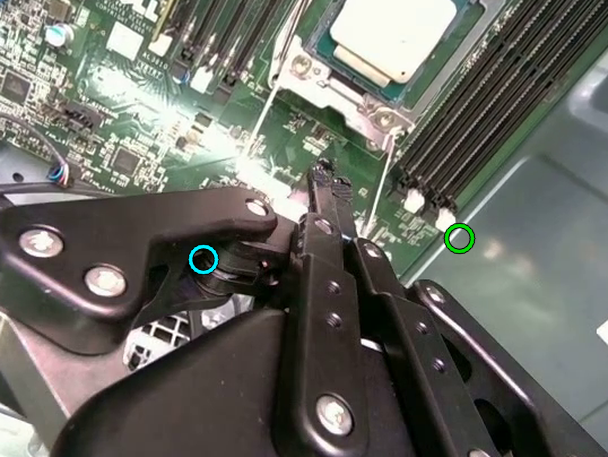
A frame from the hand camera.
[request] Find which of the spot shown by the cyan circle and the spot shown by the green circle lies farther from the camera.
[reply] spot shown by the green circle
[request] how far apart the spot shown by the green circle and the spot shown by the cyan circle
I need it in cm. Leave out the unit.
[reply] 16.8
